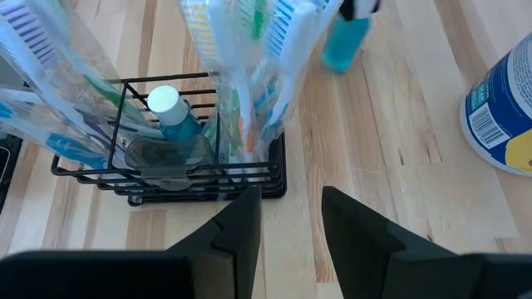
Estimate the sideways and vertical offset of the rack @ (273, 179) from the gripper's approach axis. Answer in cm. Move 1 cm to the left and 4 cm down.
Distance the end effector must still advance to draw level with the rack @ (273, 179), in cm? The rack @ (273, 179): 10 cm.
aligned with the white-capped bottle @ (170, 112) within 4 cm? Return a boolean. False
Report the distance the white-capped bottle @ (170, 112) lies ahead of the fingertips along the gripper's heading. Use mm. Roughly 93 mm.
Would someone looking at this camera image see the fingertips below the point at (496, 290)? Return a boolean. False.
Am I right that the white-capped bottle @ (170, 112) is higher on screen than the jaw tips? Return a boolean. True.
